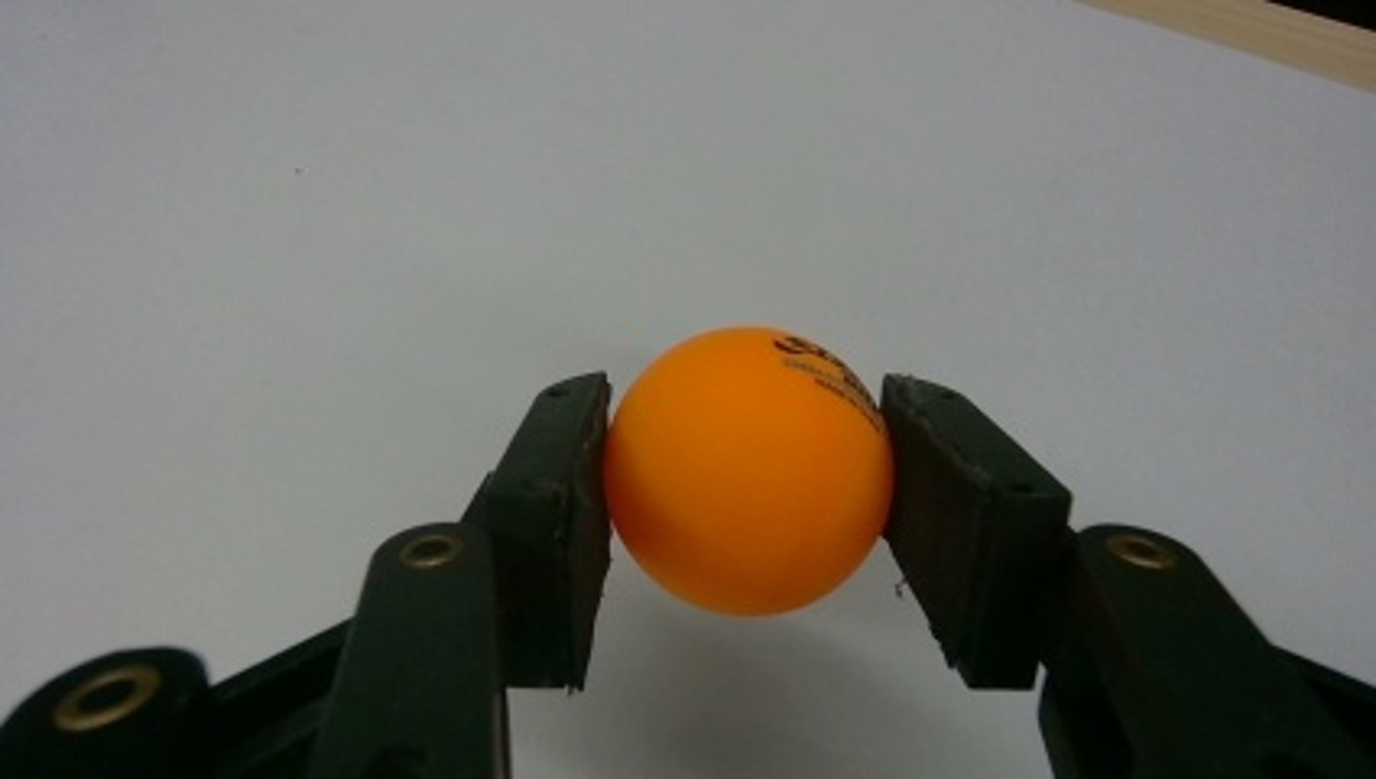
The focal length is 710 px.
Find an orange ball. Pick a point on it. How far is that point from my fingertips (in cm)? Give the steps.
Where the fingertips would meet: at (742, 429), depth ≈ 11.2 cm
Orange ball: at (748, 465), depth ≈ 7.7 cm
Forward = object depth − fingertip depth = 7.7 − 11.2 = -3.5 cm
Right of the fingertips ≈ -0.2 cm
Down from the fingertips ≈ 0.2 cm
Distance = √(forward² + right² + down²) = √((-3.5)² + (-0.2)² + 0.2²) = 3.5 cm
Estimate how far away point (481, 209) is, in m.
0.20
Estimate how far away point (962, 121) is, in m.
0.23
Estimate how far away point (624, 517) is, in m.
0.09
